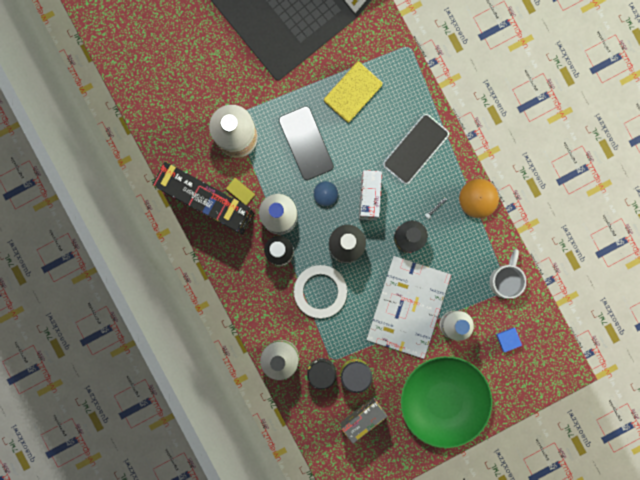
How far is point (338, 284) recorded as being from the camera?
11.904ft

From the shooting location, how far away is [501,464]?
4.548 m

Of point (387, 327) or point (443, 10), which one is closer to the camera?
point (387, 327)

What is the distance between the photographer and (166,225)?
4.567 meters

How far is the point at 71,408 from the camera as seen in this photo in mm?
4552

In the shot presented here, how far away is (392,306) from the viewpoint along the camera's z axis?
3.641 metres

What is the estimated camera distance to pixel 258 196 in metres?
3.658

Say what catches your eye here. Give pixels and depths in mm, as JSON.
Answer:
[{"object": "bottle", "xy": [347, 243], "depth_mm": 3354}]

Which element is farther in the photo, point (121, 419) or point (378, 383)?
point (121, 419)

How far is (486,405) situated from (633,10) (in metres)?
1.454

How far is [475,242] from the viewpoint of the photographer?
3.655m

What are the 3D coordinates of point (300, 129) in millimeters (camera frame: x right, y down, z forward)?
(-42, -236, 3654)

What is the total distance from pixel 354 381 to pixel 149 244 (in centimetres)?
87.6

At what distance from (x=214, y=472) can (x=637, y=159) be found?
1942 mm

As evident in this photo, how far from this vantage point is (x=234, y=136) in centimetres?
339.2

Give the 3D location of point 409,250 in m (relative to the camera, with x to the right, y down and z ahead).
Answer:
(0.184, 0.022, 3.512)

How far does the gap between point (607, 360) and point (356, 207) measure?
3.929 ft
